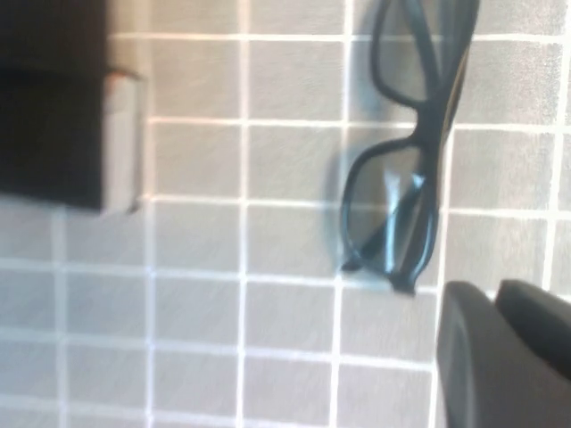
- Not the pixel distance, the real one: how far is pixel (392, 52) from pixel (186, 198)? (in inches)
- 4.9 inches
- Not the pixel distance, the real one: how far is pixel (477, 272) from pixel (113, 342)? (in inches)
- 7.5 inches
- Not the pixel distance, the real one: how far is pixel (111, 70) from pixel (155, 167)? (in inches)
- 2.1 inches
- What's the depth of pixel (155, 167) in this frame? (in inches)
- 10.8 inches
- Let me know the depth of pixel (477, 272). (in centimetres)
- 26.4 centimetres
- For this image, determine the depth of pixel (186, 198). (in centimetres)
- 27.6 centimetres
